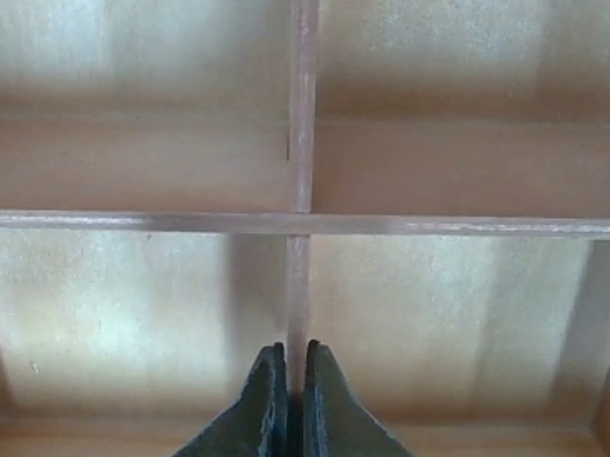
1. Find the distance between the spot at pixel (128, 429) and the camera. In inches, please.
Somewhere near 7.1 inches.
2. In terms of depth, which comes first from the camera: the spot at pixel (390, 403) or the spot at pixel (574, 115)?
The spot at pixel (574, 115), I think.
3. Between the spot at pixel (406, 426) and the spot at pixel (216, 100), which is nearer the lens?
The spot at pixel (216, 100), by the look of it.
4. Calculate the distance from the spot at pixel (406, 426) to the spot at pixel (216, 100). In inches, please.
Just about 4.1 inches.
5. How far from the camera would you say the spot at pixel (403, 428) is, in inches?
Maybe 7.2 inches.
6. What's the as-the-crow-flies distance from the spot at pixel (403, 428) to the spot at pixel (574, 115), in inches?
I get 3.7 inches.
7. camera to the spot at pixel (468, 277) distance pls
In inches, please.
About 6.5 inches.
